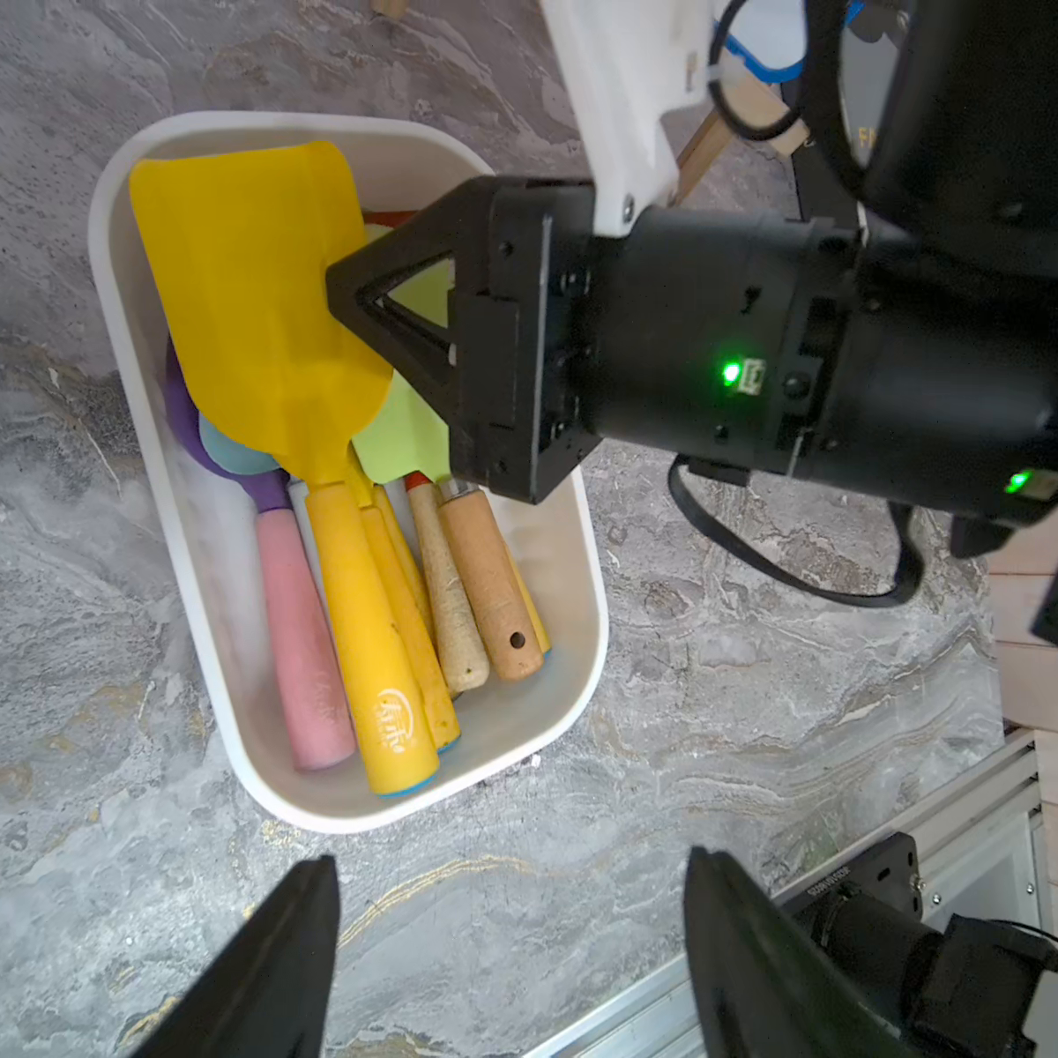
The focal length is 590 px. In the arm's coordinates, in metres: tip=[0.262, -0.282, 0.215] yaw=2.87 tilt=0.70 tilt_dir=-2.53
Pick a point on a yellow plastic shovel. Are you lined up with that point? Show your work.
Yellow plastic shovel: pixel (268, 303)
Spot straight below the gripper: (325, 697)
Gap right in the image ≈ -0.027 m
Gap up in the image ≈ 0.124 m
Image right, in the arm's axes = (cos(yaw), sin(yaw)) = (cos(2.87), sin(2.87)) = (-0.963, 0.268)
Image up, in the arm's axes = (-sin(yaw), cos(yaw)) = (-0.268, -0.963)
Move = gap right * image right + gap up * image up = -0.027 * (-0.963, 0.268) + 0.124 * (-0.268, -0.963) = (-0.007, -0.127) m
Goal = tip + move = (0.262, -0.282) + (-0.007, -0.127) = (0.255, -0.409) m
Distance to move = sqrt((-0.007)^2 + (-0.127)^2) = 0.127 m
Lined up (within 0.02 m)? 0.127 >= 0.02, so no
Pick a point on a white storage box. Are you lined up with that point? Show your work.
White storage box: pixel (120, 303)
Spot straight below the gripper: (325, 697)
Gap right in the image ≈ -0.068 m
Gap up in the image ≈ 0.126 m
Image right, in the arm's axes = (cos(yaw), sin(yaw)) = (cos(2.87), sin(2.87)) = (-0.963, 0.268)
Image up, in the arm's axes = (-sin(yaw), cos(yaw)) = (-0.268, -0.963)
Move = gap right * image right + gap up * image up = -0.068 * (-0.963, 0.268) + 0.126 * (-0.268, -0.963) = (0.032, -0.140) m
Goal = tip + move = (0.262, -0.282) + (0.032, -0.140) = (0.294, -0.422) m
Distance to move = sqrt(0.032^2 + (-0.140)^2) = 0.144 m
Lined up (within 0.02 m)? 0.144 >= 0.02, so no
